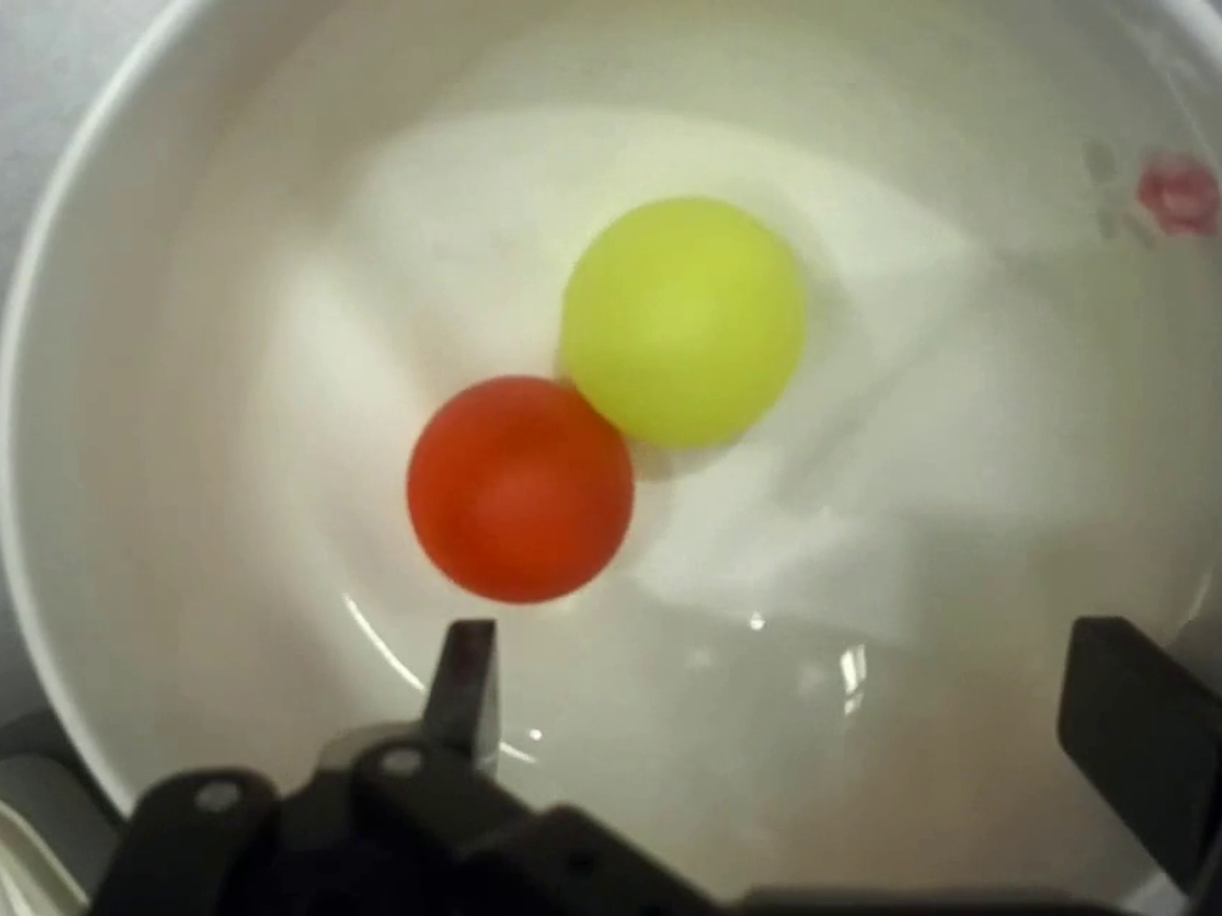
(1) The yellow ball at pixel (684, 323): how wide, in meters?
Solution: ~0.041 meters
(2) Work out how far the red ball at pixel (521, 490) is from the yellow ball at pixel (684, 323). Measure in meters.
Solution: ~0.038 meters
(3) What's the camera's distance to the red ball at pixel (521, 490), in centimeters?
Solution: ~17.3 centimeters
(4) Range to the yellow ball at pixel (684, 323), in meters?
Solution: ~0.169 meters
